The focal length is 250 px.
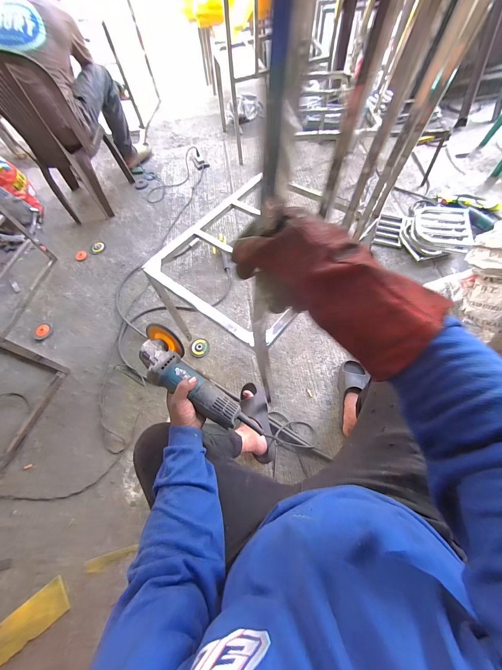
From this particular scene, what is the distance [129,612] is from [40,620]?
932 millimetres

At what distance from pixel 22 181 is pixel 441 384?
2.39 meters

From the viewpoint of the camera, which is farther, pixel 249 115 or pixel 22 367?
pixel 249 115

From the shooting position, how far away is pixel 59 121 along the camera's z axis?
1.23 m

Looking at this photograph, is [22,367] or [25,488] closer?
[25,488]

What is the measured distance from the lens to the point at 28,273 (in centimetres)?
147.0

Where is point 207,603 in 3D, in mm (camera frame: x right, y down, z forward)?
(-56, 350, 326)

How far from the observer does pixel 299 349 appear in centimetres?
113.6

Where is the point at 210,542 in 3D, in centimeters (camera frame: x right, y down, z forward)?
(-6.2, 31.8, 38.3)

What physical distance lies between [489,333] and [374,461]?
0.87m

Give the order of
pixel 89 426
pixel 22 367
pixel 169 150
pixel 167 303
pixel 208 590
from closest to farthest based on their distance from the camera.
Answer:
pixel 208 590, pixel 167 303, pixel 89 426, pixel 22 367, pixel 169 150

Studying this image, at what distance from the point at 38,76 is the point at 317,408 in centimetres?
186.0

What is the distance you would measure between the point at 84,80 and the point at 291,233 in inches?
75.67

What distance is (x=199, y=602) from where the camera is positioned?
0.32 m

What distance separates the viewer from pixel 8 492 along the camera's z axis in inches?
38.57

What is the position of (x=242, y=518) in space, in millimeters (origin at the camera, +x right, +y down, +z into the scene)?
(-15, 326, 443)

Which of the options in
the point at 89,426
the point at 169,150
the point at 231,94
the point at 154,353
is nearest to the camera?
the point at 154,353

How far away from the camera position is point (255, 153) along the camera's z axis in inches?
74.93

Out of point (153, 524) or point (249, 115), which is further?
point (249, 115)

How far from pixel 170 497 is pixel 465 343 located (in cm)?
45.1

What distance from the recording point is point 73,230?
5.299 ft

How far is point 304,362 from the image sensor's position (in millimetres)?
1109

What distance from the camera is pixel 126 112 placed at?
1.97 meters
